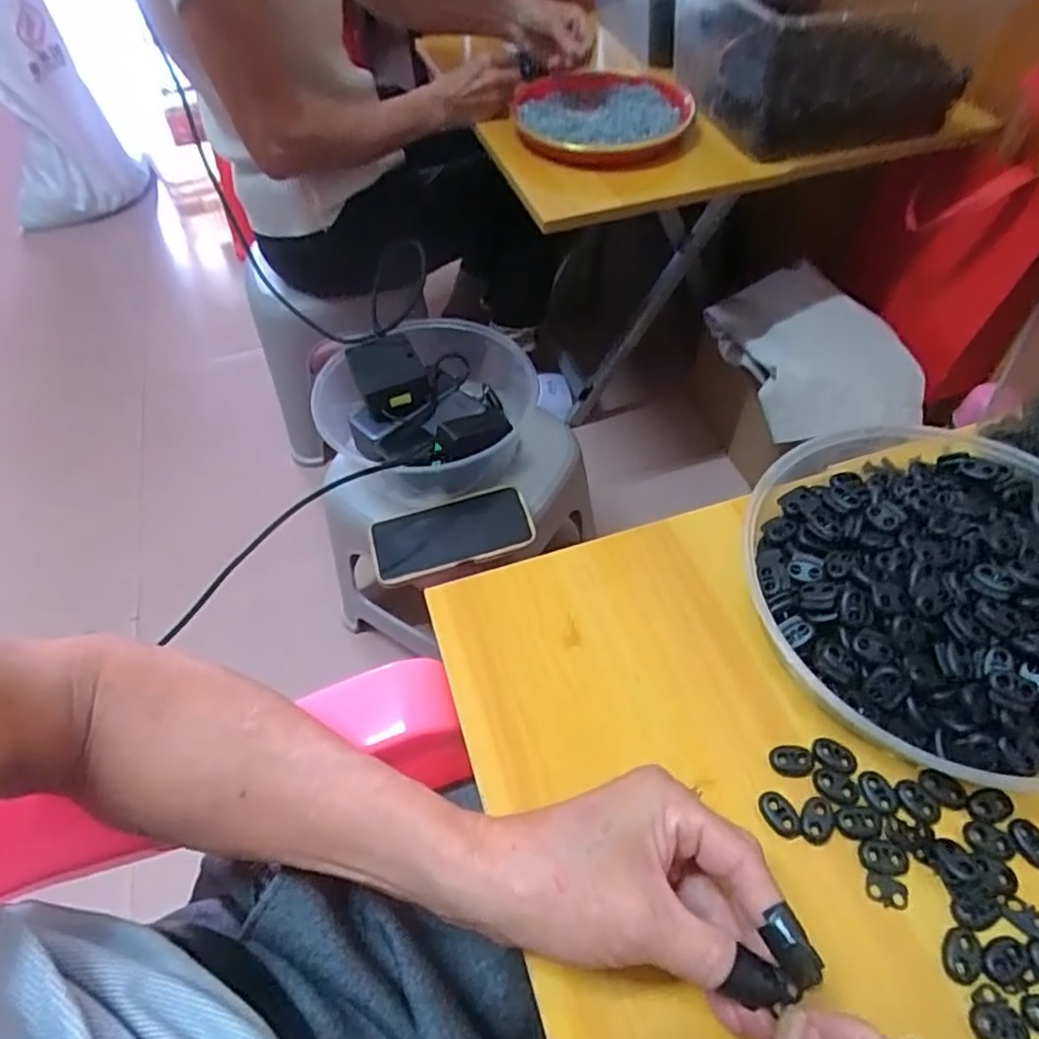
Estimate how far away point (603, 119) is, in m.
0.82
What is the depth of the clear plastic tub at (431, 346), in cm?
73.4
